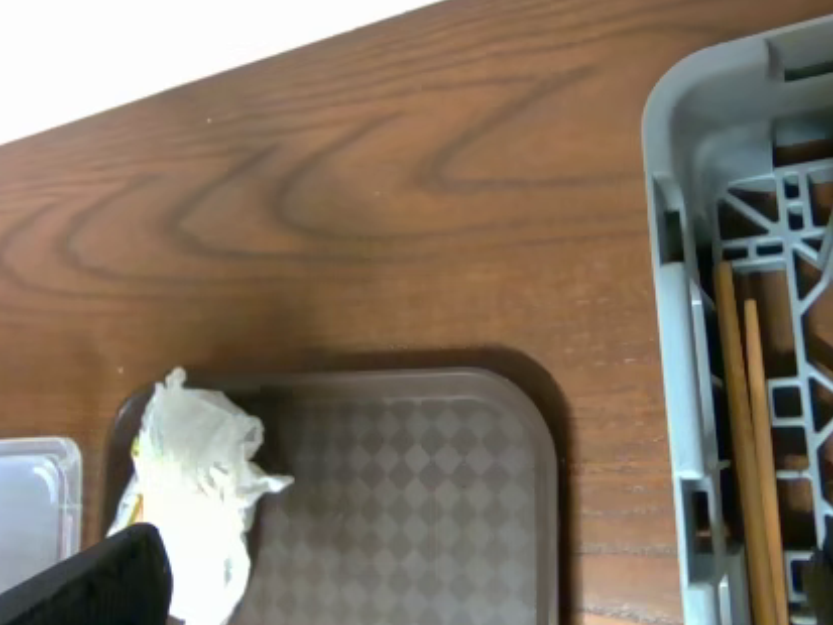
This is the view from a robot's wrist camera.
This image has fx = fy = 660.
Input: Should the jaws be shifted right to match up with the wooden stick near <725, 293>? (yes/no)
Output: Yes
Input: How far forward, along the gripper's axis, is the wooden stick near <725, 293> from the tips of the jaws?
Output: ~7.3 in
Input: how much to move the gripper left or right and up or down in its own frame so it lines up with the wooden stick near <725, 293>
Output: Right by 4.0 in, down by 1.0 in
